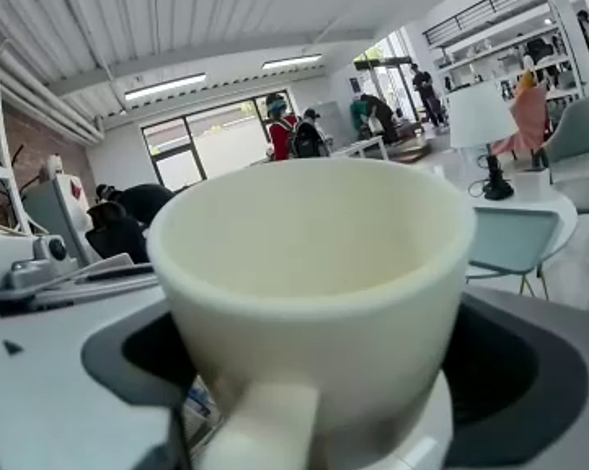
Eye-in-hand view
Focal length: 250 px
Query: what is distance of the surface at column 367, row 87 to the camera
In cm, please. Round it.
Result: 445 cm or so.
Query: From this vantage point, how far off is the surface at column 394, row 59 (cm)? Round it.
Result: Approximately 410 cm.
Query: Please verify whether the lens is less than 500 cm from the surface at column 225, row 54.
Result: Yes.
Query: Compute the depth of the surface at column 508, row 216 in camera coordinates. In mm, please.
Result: It's roughly 527 mm from the lens.
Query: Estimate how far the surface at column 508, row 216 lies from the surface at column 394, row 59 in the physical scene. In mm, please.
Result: ~5341 mm
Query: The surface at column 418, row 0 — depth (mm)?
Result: I'd estimate 2627 mm.
